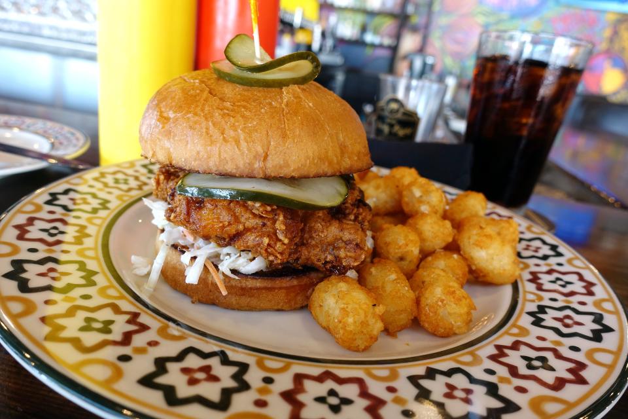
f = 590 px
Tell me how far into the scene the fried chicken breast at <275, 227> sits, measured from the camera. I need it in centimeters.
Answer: 29.6cm
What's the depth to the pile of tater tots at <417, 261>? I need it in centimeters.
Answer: 34.7cm
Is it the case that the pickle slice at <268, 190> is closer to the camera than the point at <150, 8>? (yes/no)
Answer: yes
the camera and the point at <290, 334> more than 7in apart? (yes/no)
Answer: yes
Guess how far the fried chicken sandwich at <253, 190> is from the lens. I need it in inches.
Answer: 11.1in
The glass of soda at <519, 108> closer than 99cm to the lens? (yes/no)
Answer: yes
